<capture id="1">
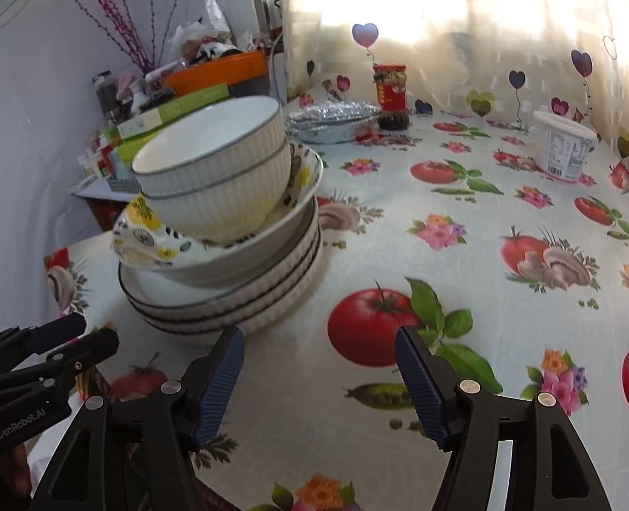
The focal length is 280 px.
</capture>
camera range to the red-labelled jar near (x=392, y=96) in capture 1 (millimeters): 460
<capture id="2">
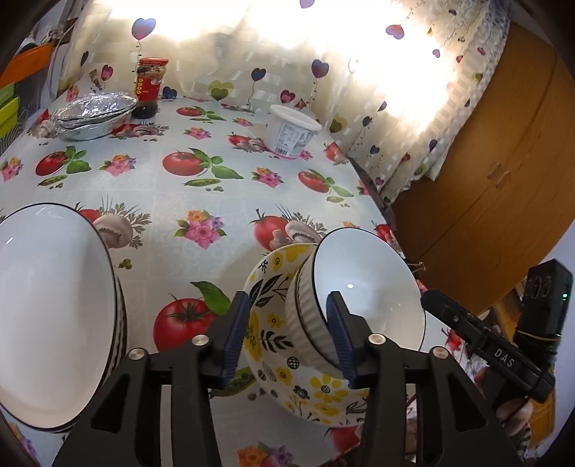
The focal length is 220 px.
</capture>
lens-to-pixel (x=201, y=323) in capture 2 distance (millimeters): 174
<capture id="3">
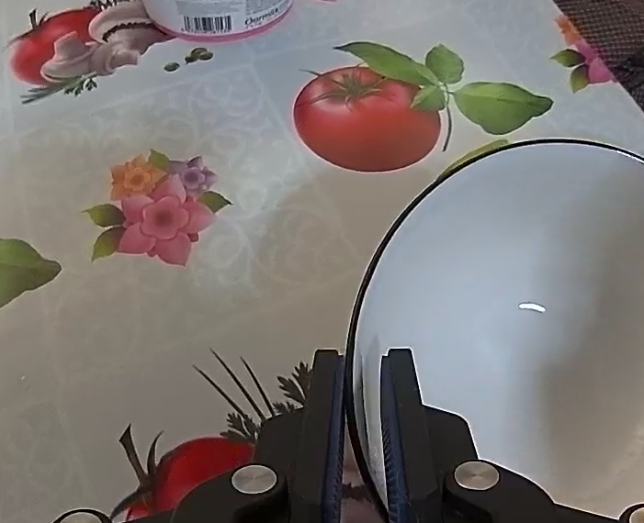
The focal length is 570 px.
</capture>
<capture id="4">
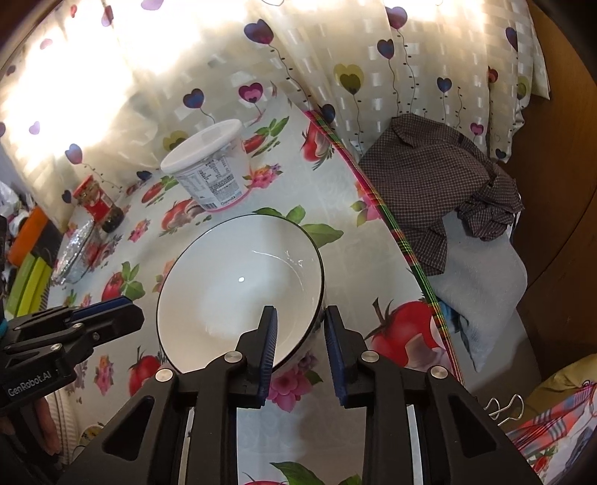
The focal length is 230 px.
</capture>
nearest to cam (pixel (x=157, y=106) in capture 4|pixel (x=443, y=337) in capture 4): pixel (x=443, y=337) in capture 4
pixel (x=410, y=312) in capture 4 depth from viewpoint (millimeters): 147
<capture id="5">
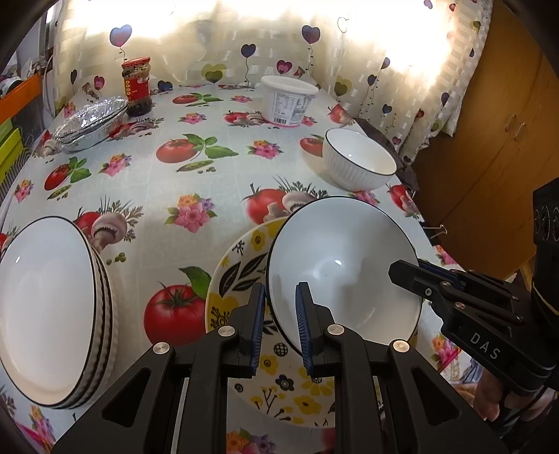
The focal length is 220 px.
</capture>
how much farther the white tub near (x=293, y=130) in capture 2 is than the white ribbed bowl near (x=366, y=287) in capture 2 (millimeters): 218
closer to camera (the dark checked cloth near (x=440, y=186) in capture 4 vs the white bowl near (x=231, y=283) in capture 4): white bowl
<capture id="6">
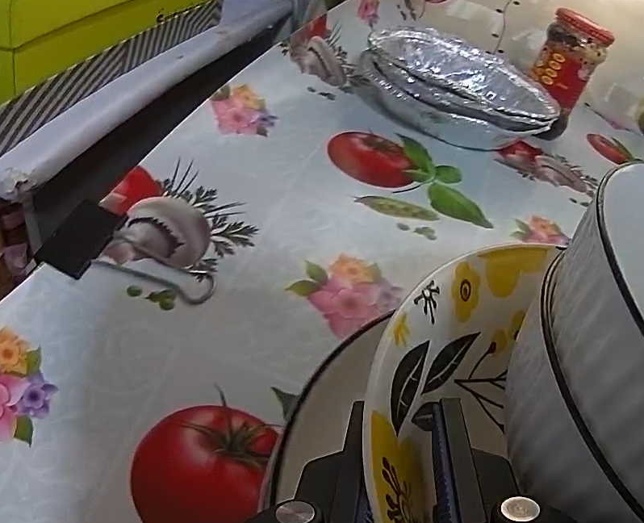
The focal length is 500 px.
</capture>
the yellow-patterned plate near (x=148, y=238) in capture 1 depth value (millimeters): 209
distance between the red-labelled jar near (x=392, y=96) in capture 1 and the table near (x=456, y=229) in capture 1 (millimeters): 346
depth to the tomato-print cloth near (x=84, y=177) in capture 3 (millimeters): 229
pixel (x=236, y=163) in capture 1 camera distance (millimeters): 150
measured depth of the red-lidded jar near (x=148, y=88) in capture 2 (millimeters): 298
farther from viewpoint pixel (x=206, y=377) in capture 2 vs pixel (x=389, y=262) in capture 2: pixel (x=389, y=262) in capture 2
